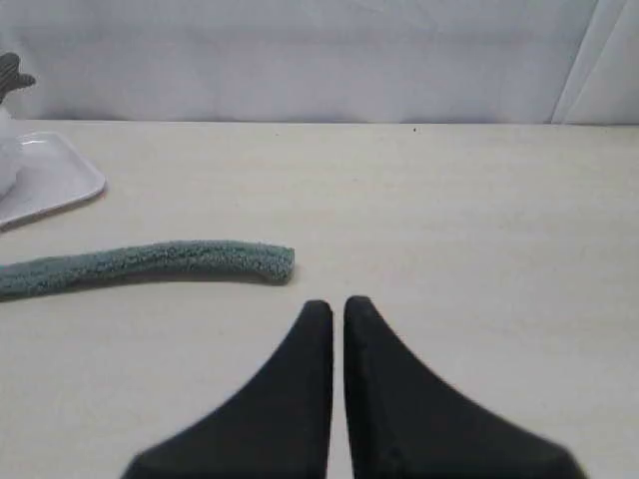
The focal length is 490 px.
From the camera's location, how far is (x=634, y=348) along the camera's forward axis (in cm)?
36.5

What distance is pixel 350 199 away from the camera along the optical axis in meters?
0.53

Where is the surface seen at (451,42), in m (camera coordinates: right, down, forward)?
(0.173, -0.230, 0.642)

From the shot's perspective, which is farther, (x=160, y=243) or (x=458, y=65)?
(x=458, y=65)

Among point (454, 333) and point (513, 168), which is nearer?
point (454, 333)

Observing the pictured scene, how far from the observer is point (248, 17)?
620 mm

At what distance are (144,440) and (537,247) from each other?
36.8 cm

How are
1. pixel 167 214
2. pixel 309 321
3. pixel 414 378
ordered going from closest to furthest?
pixel 414 378, pixel 309 321, pixel 167 214

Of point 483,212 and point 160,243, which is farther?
point 483,212

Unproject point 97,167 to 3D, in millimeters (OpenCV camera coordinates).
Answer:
(-255, -60, 571)

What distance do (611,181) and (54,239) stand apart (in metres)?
0.60

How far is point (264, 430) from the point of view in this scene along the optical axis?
63 mm

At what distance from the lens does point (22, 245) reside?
0.44m

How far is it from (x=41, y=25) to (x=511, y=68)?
1.996 feet

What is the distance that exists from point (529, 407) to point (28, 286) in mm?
377

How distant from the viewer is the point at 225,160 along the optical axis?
59.9 centimetres

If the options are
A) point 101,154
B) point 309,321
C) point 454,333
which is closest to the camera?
point 309,321

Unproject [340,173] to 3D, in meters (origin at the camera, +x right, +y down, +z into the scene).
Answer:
(0.027, -0.055, 0.580)

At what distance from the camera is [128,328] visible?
367 mm

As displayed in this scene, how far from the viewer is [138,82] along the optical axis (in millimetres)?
667

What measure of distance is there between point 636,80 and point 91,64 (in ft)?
2.41

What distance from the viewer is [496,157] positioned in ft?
2.05

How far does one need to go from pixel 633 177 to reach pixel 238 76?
1.669ft
